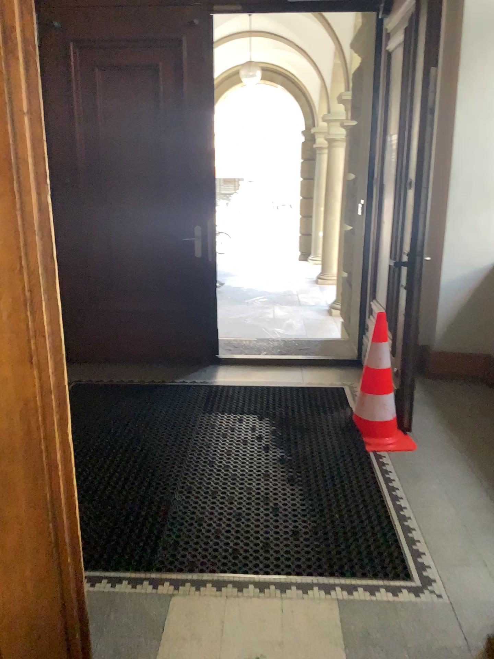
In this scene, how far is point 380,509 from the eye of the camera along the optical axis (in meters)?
2.49

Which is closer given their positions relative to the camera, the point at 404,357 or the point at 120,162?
the point at 404,357

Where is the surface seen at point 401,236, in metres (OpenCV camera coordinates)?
(0.85, -0.47, 3.01)

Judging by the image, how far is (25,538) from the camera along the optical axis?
1244mm

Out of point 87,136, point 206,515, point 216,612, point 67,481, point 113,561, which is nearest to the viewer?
point 67,481

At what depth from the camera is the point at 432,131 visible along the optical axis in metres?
2.81

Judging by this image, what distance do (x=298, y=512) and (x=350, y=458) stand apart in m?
0.58

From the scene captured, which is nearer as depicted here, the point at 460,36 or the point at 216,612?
the point at 216,612

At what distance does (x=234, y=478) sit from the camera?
2.76 meters

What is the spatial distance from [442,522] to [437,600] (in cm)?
49

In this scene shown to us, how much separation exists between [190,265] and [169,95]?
49.2 inches

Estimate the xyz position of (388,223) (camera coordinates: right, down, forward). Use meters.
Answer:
(0.95, -0.66, 3.67)

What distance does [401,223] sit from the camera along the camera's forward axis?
2.99 meters

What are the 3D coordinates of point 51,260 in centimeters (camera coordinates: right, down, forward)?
(-38, -12, 109)

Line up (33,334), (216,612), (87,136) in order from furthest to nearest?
(87,136) > (216,612) > (33,334)

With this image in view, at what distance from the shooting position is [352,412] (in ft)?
10.9

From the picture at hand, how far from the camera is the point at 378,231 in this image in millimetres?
3812

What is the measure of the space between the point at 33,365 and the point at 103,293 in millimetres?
3404

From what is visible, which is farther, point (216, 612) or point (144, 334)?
point (144, 334)

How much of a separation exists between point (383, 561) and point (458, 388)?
2.10 m

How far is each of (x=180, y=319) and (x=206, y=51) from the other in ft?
6.53

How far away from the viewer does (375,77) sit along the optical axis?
3.63m

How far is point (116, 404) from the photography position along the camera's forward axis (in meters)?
3.67
